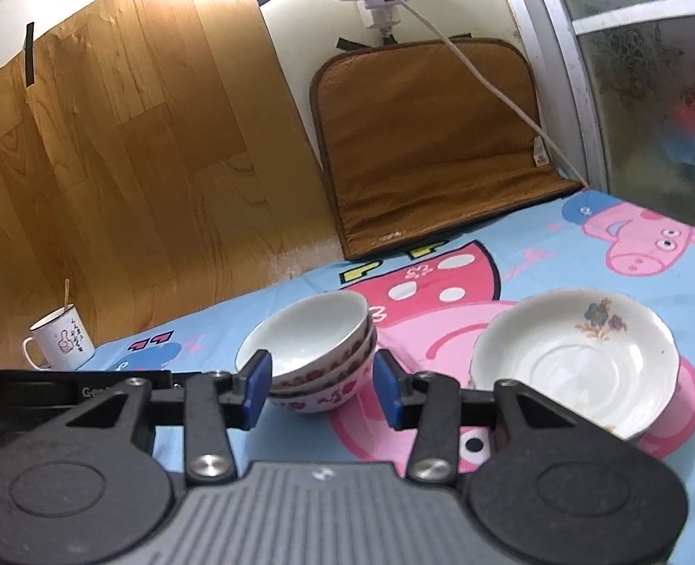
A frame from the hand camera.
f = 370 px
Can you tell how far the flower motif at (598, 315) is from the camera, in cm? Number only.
19.2
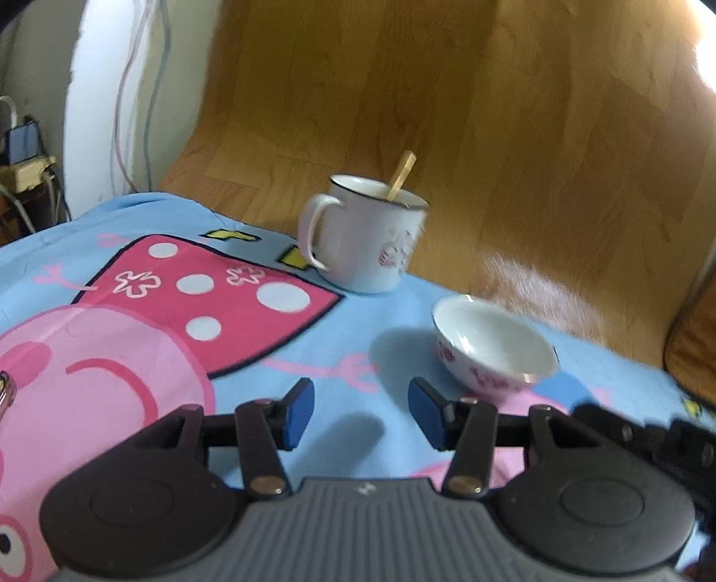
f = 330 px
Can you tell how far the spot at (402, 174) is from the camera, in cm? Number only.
31.9
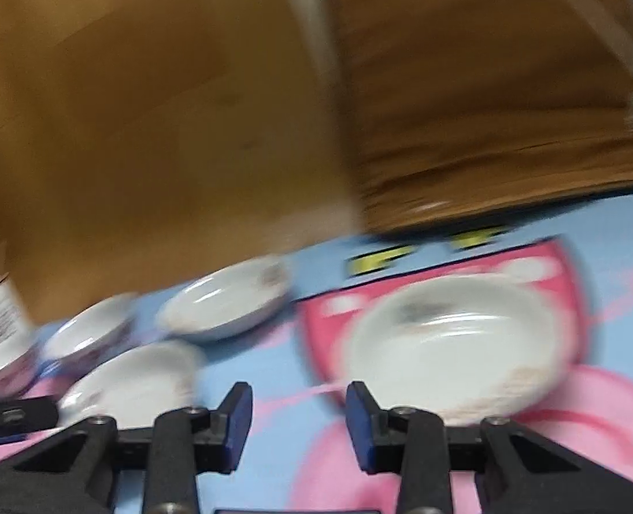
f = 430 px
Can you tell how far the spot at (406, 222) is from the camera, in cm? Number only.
37.2
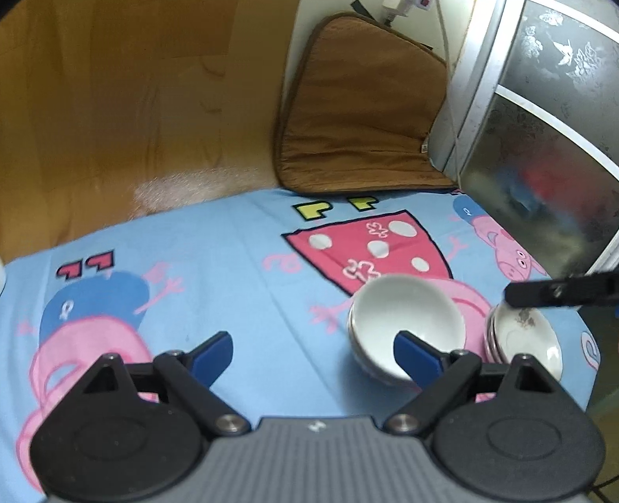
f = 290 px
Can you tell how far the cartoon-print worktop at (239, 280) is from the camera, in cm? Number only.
28.1
